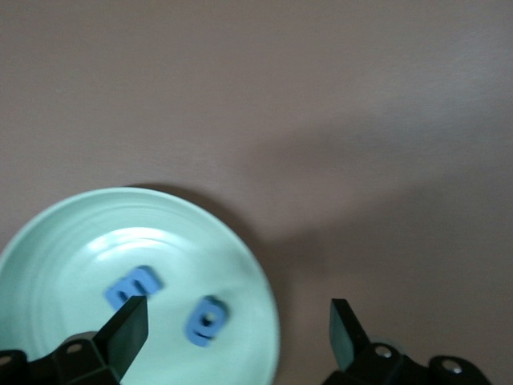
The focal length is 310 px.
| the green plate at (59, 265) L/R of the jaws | Left. |
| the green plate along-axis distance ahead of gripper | 62 mm. |
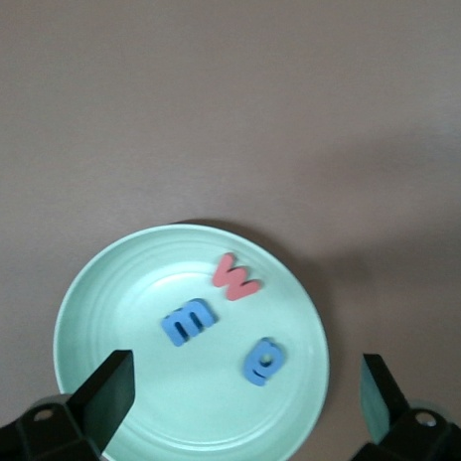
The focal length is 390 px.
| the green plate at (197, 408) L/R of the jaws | Left. |
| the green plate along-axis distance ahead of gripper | 128 mm. |
